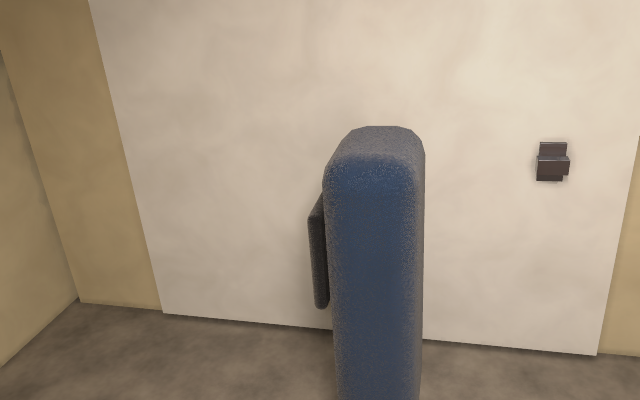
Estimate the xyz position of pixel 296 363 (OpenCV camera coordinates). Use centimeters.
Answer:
(-12.8, 88.8, 281.5)

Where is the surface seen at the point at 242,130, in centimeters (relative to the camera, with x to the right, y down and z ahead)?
(-39.0, -35.0, 260.8)

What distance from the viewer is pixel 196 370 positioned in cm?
281.9

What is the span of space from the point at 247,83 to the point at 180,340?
1573 millimetres

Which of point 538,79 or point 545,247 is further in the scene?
point 545,247

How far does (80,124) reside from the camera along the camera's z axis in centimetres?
288.1

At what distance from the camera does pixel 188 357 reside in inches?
114.91

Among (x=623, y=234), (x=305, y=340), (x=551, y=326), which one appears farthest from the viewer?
(x=305, y=340)

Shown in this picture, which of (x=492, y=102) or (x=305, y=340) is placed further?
(x=305, y=340)

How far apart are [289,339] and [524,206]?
1488 mm

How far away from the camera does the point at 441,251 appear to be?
2635 mm

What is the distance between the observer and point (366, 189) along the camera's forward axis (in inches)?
69.33

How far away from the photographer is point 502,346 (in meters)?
2.793

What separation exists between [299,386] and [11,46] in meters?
2.359

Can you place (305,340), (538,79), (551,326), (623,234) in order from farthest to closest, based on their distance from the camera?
(305,340) → (551,326) → (623,234) → (538,79)

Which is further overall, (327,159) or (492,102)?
(327,159)

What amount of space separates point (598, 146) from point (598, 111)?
15.7cm

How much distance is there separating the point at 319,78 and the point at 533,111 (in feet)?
3.141

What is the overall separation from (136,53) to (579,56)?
202.2cm

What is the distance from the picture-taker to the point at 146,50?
2546 millimetres

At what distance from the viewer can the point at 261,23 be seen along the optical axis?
2357 mm

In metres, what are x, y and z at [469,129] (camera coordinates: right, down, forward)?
(0.675, -0.318, 2.341)

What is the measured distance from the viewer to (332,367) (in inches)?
108.99
